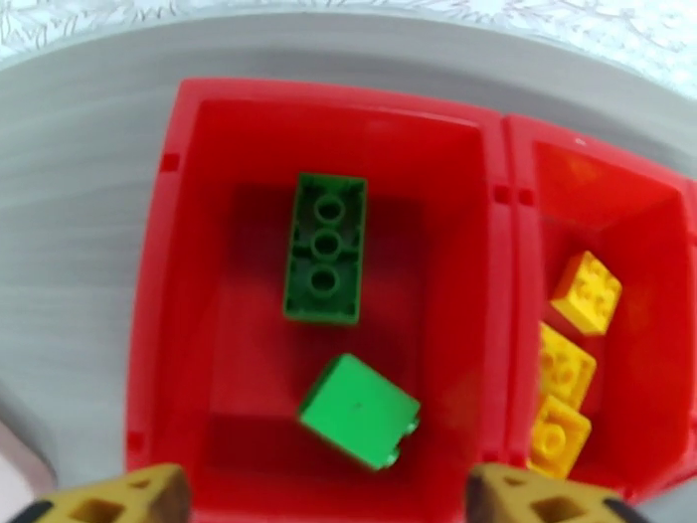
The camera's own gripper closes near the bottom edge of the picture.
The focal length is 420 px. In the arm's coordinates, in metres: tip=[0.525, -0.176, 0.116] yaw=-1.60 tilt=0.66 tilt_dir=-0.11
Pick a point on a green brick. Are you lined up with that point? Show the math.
Green brick: pixel (353, 408)
Where the gripper would land, going straight down: (306, 430)
Offset right in the picture ≈ 0.018 m
Offset up in the picture ≈ 0.015 m
Picture right, in the arm's axes = (cos(yaw), sin(yaw)) = (cos(-1.60), sin(-1.60)) = (-0.029, -1.000)
Picture up, in the arm's axes = (-sin(yaw), cos(yaw)) = (1.000, -0.029)
Move = offset right × picture right + offset up × picture up = 0.018 × (-0.029, -1.000) + 0.015 × (1.000, -0.029) = (0.014, -0.018) m
Target = tip + move = (0.525, -0.176) + (0.014, -0.018) = (0.539, -0.194) m
Distance to move = √(0.014² + (-0.018)²) = 0.023 m
Lined up (within 0.02 m)? 0.023 ≥ 0.02, so no
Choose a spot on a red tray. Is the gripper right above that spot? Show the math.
Red tray: pixel (223, 370)
Where the gripper would land, going straight down: (306, 430)
Offset right in the picture ≈ -0.040 m
Offset up in the picture ≈ 0.028 m
Picture right, in the arm's axes = (cos(yaw), sin(yaw)) = (cos(-1.60), sin(-1.60)) = (-0.029, -1.000)
Picture up, in the arm's axes = (-sin(yaw), cos(yaw)) = (1.000, -0.029)
Move = offset right × picture right + offset up × picture up = -0.040 × (-0.029, -1.000) + 0.028 × (1.000, -0.029) = (0.029, 0.039) m
Target = tip + move = (0.525, -0.176) + (0.029, 0.039) = (0.554, -0.137) m
Distance to move = √(0.029² + 0.039²) = 0.049 m
Lined up (within 0.02 m)? 0.049 ≥ 0.02, so no
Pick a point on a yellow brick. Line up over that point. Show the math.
Yellow brick: pixel (588, 290)
Where the gripper would land, going straight down: (306, 430)
Offset right in the picture ≈ 0.144 m
Offset up in the picture ≈ 0.064 m
Picture right, in the arm's axes = (cos(yaw), sin(yaw)) = (cos(-1.60), sin(-1.60)) = (-0.029, -1.000)
Picture up, in the arm's axes = (-sin(yaw), cos(yaw)) = (1.000, -0.029)
Move = offset right × picture right + offset up × picture up = 0.144 × (-0.029, -1.000) + 0.064 × (1.000, -0.029) = (0.060, -0.146) m
Target = tip + move = (0.525, -0.176) + (0.060, -0.146) = (0.585, -0.322) m
Distance to move = √(0.060² + (-0.146)²) = 0.158 m
Lined up to begin with (within 0.02 m)? 0.158 ≥ 0.02, so no
